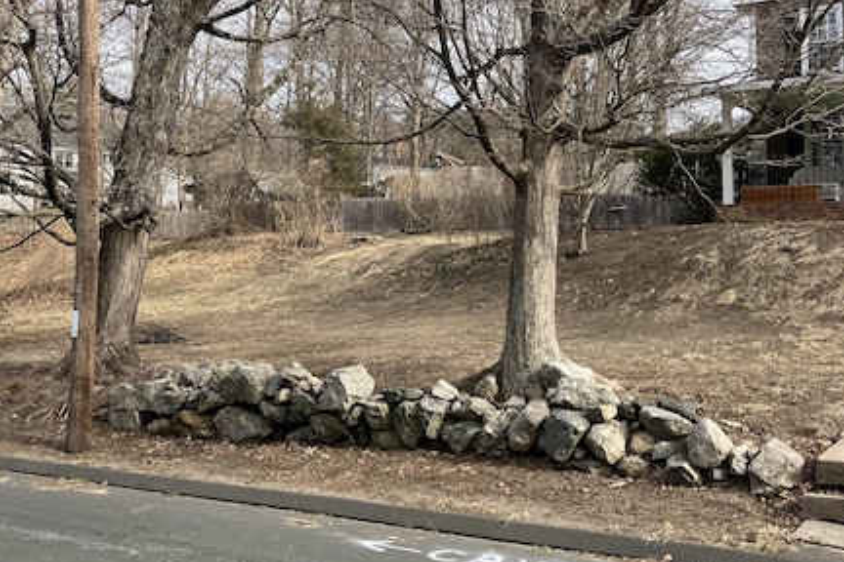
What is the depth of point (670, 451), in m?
7.711
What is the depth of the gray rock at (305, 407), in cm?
964.8
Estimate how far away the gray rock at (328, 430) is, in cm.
943.0
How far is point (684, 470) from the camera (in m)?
7.465
